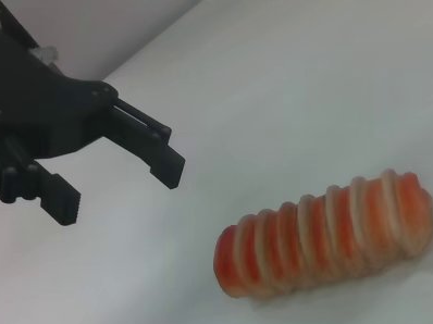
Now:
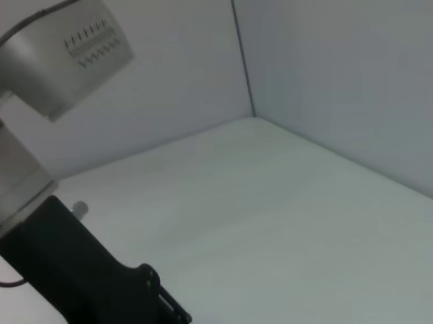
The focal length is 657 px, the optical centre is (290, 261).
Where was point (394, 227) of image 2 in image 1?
out of view
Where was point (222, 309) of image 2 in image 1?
[360, 135]
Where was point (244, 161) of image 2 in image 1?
out of view
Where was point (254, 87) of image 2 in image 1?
out of view
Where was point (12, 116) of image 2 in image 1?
out of view
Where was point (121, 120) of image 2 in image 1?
out of view
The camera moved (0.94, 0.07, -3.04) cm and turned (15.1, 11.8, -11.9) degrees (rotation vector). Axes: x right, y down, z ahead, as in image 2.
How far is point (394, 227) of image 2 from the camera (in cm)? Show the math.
Same point in image 1: out of view, so can't triangulate
Estimated depth ≈ 66.0 cm
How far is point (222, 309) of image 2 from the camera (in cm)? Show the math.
Same point in image 1: (360, 135)
Lens distortion: small
Without the rotation = (360, 135) rotated by (-15.1, -11.8, 11.9) degrees = (231, 312)
Parallax in x = 231 - 222 = 9 px, too small to triangulate
Estimated depth ≈ 59.1 cm
